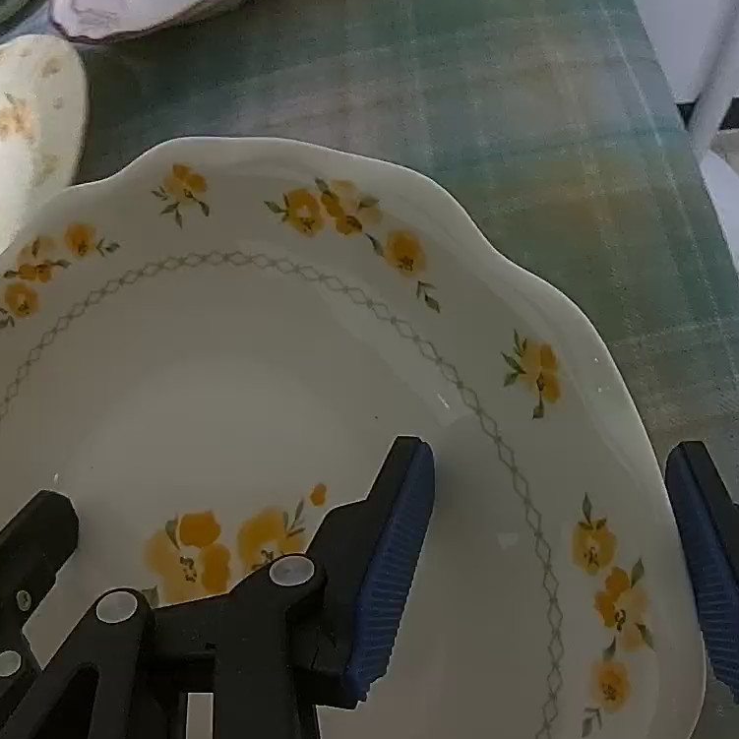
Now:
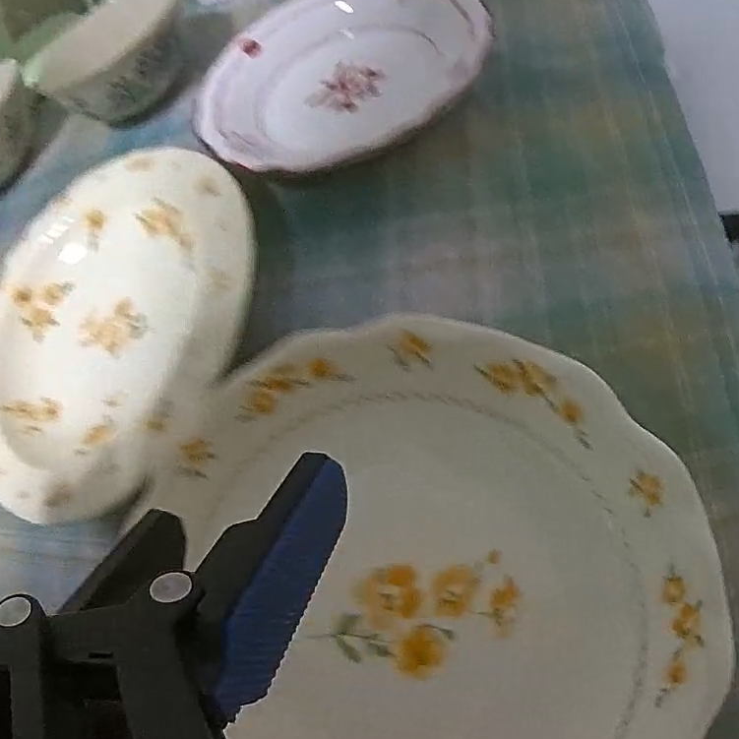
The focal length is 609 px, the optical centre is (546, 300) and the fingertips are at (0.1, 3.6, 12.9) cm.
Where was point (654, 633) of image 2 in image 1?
[569, 615]
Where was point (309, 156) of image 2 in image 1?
[160, 16]
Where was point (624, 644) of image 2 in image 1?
[525, 629]
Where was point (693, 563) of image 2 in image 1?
[622, 497]
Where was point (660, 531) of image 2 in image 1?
[564, 443]
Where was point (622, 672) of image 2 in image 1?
[527, 674]
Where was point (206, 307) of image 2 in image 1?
[35, 197]
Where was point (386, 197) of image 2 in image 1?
[249, 53]
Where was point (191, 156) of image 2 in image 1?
[40, 40]
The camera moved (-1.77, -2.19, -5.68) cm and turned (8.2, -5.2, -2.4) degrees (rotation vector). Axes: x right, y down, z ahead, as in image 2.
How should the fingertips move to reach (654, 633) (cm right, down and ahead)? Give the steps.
Match in image 1: (569, 615)
Lens distortion: too large to triangulate
Estimated depth ≈ 17.1 cm
Right of the camera ≈ 3.5 cm
Down from the camera ≈ 10.6 cm
From the fingertips = (right, down, depth) - fingertips = (3.5, 10.6, 17.1) - (0.1, 3.6, 12.9) = (3.4, 7.0, 4.2) cm
Is that point where the fingertips would close? no
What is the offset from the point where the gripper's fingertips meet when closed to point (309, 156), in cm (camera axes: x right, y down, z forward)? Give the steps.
Match in image 1: (160, 16)
Lens distortion: too large to triangulate
Estimated depth ≈ 26.9 cm
Right of the camera ≈ -11.3 cm
Down from the camera ≈ -6.8 cm
From the fingertips = (right, down, depth) - fingertips = (-11.3, -6.8, 26.9) - (0.1, 3.6, 12.9) = (-11.4, -10.4, 14.0) cm
Is that point where the fingertips would close? no
